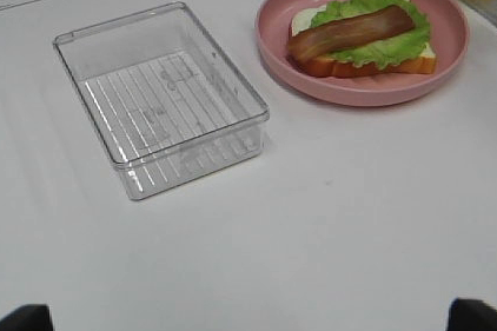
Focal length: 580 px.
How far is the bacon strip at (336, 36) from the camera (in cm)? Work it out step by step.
Physical size ≈ 12.1 cm
Opposite edges: (289, 50), (409, 15)
Apparent size = √((409 - 289)² + (50 - 15)²) = 125 px
Depth = focal length · physical size / apparent size = 580 · 12.1 / 125 = 56.1 cm
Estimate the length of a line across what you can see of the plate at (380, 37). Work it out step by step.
Physical size ≈ 20.4 cm
Opposite edges: (257, 37), (468, 37)
Apparent size = 468 - 257 = 211 px
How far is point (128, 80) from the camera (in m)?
0.575
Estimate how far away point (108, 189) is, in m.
0.481
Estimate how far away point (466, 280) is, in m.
0.413
